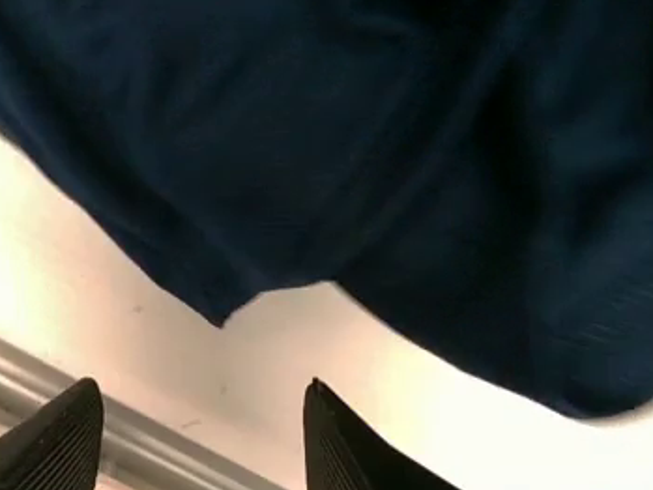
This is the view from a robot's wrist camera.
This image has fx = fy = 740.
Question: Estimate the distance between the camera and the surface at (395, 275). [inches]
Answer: Somewhere near 6.4 inches.

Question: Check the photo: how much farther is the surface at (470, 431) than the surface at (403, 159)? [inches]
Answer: Just about 3.3 inches.

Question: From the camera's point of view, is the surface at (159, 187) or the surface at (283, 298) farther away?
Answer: That's the surface at (283, 298).

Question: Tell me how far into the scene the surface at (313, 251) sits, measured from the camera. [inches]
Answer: Around 6.4 inches.

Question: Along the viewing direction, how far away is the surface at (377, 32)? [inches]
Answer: Approximately 6.0 inches.

